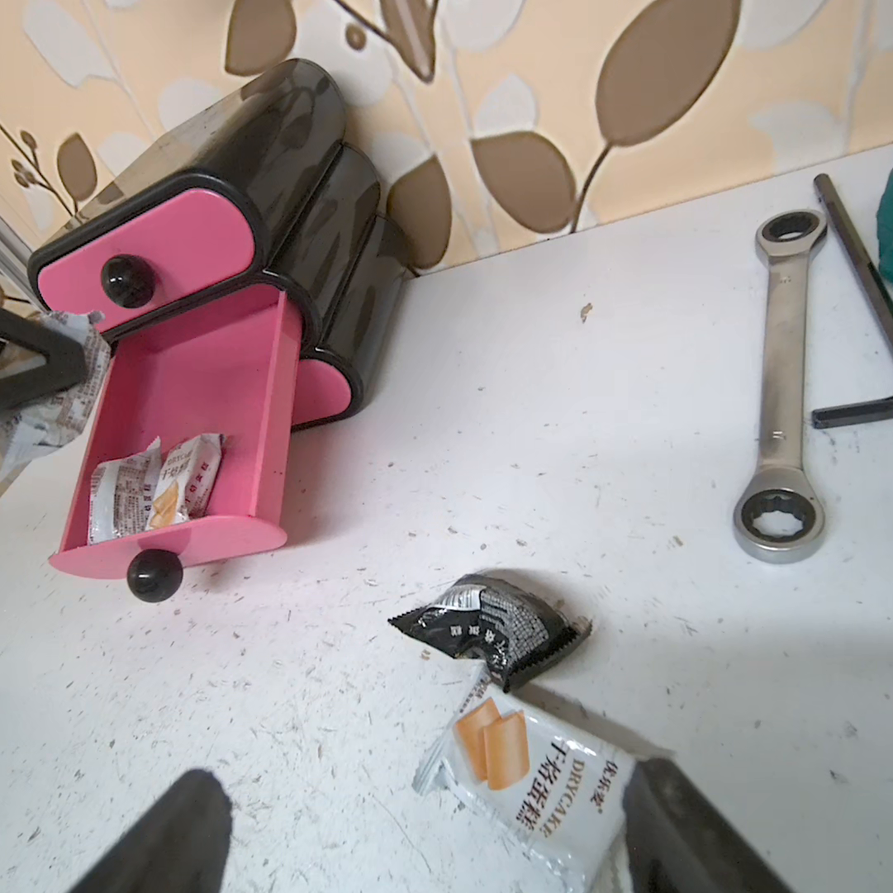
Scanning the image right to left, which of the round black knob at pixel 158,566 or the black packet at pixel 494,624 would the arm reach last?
The round black knob.

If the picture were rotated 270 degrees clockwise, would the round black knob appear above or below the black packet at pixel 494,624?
Below.

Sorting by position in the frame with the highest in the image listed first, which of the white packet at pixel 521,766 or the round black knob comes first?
The round black knob.

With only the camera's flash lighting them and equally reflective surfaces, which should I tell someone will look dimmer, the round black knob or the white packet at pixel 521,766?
The round black knob.

